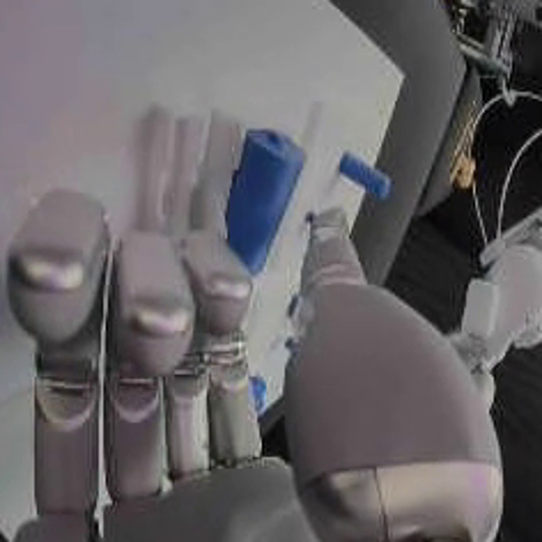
Q: What's the distance between point x=166, y=171 and point x=389, y=159?
A) 31.9 cm B) 21.2 cm C) 14.0 cm
A: A)
Q: What's the distance between point x=125, y=168 and point x=357, y=113?
A) 19.9 cm B) 86.9 cm C) 41.5 cm
A: A)
Q: What's the distance between point x=122, y=196 and point x=31, y=109?
A) 15.5 cm B) 5.0 cm C) 27.4 cm D) 8.8 cm
A: B)
Q: the depth at point x=389, y=159?
A) 66.0 cm B) 37.1 cm C) 117.5 cm D) 209.3 cm
A: B)
Q: How far off is point x=122, y=196 from whoever took this picture?
A) 20.3 cm B) 12.3 cm
A: B)
Q: From where the camera is, is point x=125, y=168 the more distant one compared to point x=31, y=109?
A) Yes B) No
A: A)
Q: Estimate depth: point x=166, y=171.
A) 3.1 cm B) 6.5 cm C) 13.5 cm
A: C)
